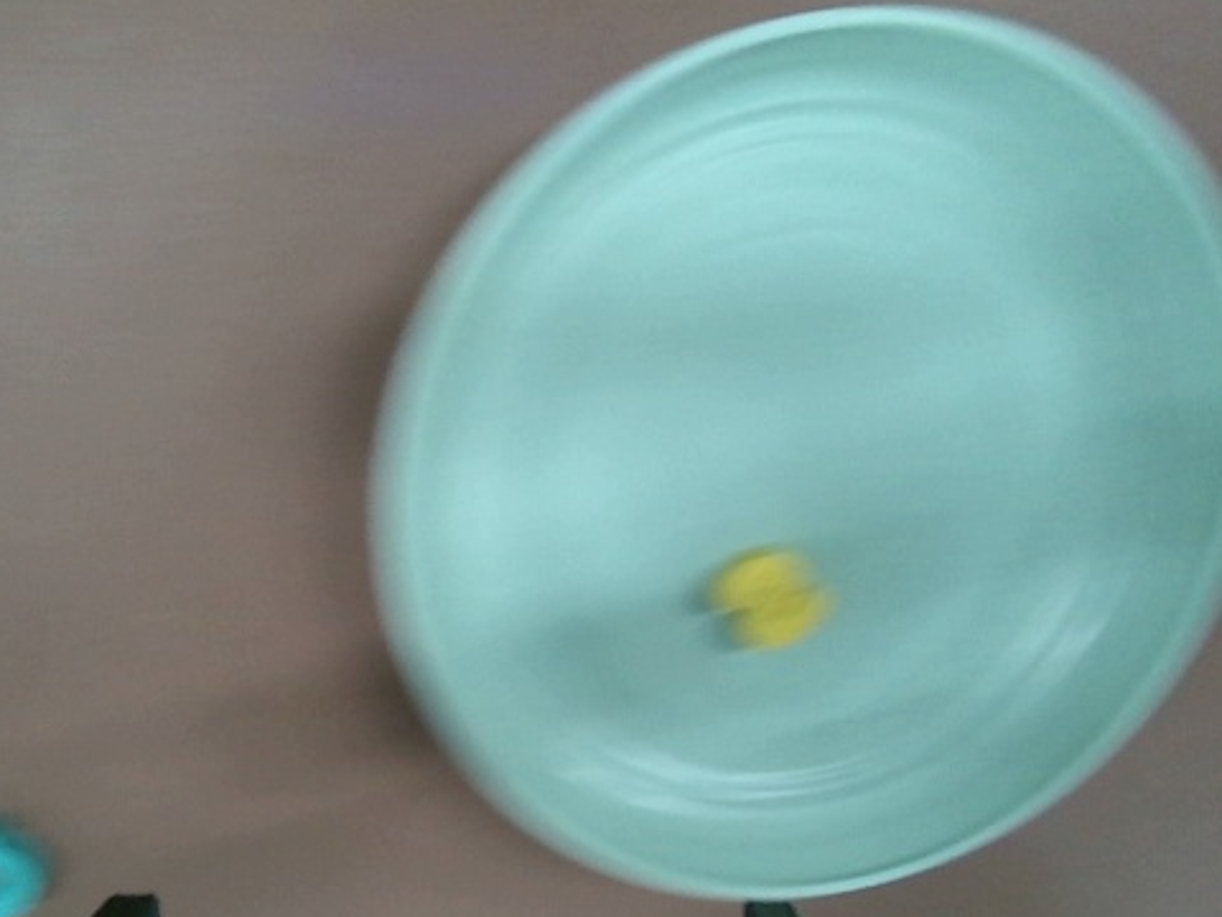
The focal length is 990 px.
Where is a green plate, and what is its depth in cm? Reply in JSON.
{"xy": [821, 469], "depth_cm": 23.5}
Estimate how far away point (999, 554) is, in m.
0.247
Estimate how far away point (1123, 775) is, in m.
0.281
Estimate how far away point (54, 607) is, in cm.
22.7
